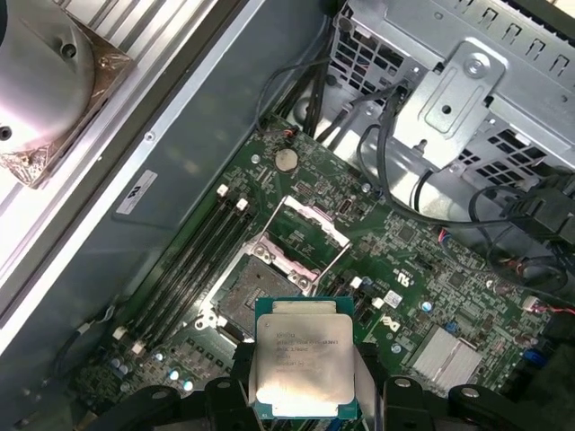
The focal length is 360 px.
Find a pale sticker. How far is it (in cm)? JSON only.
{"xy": [148, 177], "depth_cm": 20.5}
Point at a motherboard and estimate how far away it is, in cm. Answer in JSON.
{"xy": [290, 224], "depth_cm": 31.3}
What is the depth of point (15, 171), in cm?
33.4
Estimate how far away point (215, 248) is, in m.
0.311
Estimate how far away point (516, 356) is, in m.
0.301
